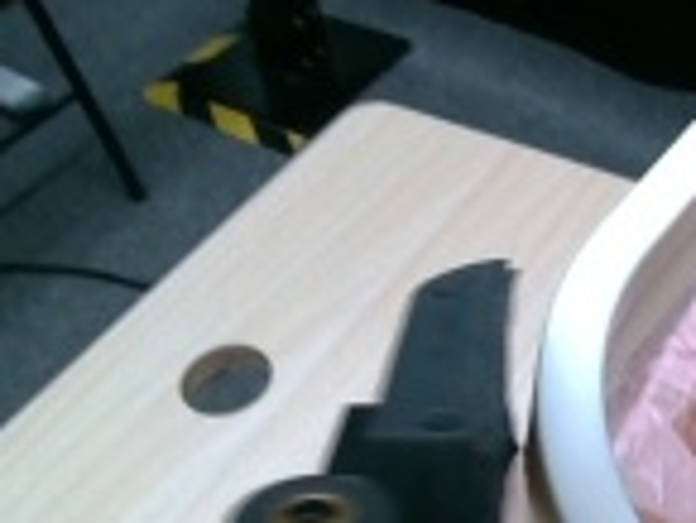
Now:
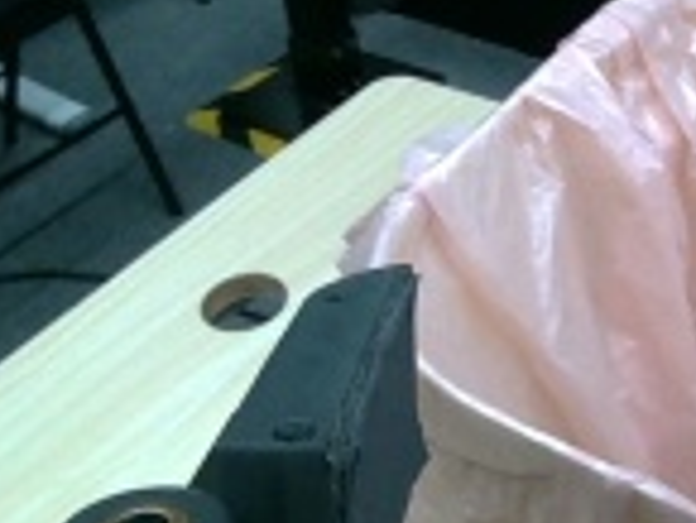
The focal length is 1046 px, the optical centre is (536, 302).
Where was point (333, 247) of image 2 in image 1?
[319, 308]
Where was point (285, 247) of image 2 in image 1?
[267, 311]
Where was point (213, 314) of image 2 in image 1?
[194, 391]
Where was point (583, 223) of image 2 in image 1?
out of view
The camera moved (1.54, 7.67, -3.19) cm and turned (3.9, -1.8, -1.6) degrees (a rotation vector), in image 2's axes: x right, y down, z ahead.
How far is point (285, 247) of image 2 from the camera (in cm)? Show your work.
Match in image 1: (267, 311)
Lens distortion: small
Without the rotation = (267, 311) rotated by (-3.9, 1.8, 1.6) degrees = (300, 375)
Shift in y = 375 - 247 = 128 px
Pixels from centre = 375 - 302 = 73 px
Depth = (focal length * move down - pixels from centre * move ahead) / shift = (1046 * 7.67 - 73 * (-3.19)) / 128 = (8022.82 - (-232.87)) / 128 = 8255.69 / 128 = 64.5 cm
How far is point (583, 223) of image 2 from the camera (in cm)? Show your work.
Match in image 1: out of view, so can't triangulate
Depth by eye: about 19.2 cm
